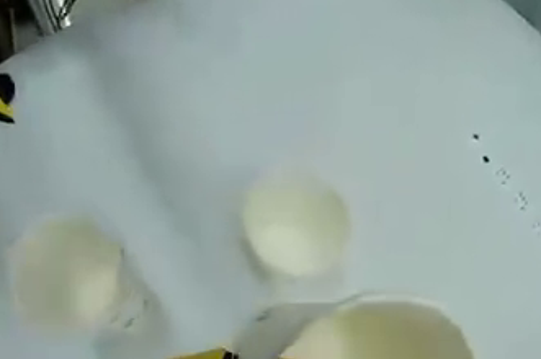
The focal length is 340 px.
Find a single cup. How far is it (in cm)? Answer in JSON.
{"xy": [295, 226], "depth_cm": 21.8}
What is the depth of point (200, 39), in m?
0.418
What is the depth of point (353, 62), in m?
0.402
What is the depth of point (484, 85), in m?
0.403
